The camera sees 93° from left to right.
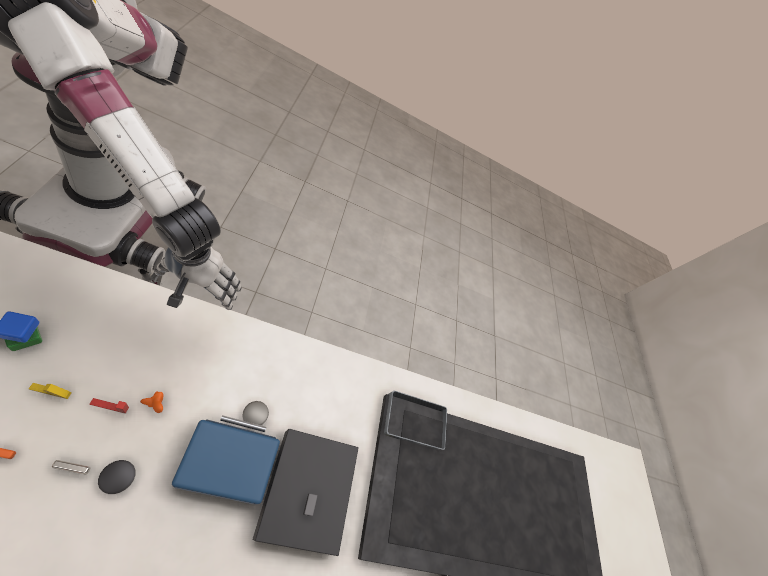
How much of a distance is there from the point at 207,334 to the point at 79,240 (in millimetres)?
565

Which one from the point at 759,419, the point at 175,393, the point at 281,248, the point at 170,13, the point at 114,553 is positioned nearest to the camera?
the point at 114,553

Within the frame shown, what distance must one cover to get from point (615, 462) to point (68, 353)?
1656mm

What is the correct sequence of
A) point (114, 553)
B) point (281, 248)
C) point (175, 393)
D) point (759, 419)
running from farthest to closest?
point (759, 419)
point (281, 248)
point (175, 393)
point (114, 553)

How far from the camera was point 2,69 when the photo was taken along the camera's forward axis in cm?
186.5

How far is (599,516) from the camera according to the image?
114.7cm

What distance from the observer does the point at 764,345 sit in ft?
7.561

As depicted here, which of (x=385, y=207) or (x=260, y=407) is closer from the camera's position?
(x=260, y=407)

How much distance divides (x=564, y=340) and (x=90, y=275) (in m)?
2.770

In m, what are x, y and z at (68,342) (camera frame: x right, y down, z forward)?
(-0.688, 0.119, 0.790)

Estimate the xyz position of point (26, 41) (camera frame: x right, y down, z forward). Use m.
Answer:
(-0.422, -0.291, 0.428)

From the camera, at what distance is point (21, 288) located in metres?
0.802

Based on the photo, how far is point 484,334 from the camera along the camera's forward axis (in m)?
2.378

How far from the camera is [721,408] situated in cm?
238.8

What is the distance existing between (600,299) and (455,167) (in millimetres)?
1719

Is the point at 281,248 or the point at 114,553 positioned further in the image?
the point at 281,248

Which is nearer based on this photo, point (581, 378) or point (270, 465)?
point (270, 465)

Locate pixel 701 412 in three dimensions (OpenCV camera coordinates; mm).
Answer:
(2175, 853, 2482)

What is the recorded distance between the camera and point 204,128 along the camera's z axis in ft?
7.334

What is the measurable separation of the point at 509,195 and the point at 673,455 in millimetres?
2365

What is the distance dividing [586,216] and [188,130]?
371.2 centimetres

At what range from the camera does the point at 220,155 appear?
7.169ft

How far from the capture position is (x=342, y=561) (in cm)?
80.5
